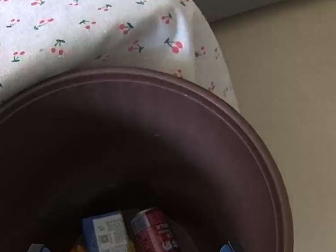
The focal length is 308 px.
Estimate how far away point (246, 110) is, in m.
0.46
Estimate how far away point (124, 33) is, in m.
0.23
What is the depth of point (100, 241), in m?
0.38
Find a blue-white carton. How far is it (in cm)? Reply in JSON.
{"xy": [108, 237], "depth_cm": 38.2}
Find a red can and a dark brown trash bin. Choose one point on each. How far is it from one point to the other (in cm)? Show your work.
Red can: pixel (157, 237), depth ≈ 37.9 cm
Dark brown trash bin: pixel (269, 180), depth ≈ 20.3 cm
Difference across the image ≈ 11.0 cm
Depth difference = 37.9 − 20.3 = 17.6 cm
Straight-line distance = √(difference across the image² + depth difference²) = √(11.0² + 17.6²) = 20.8 cm
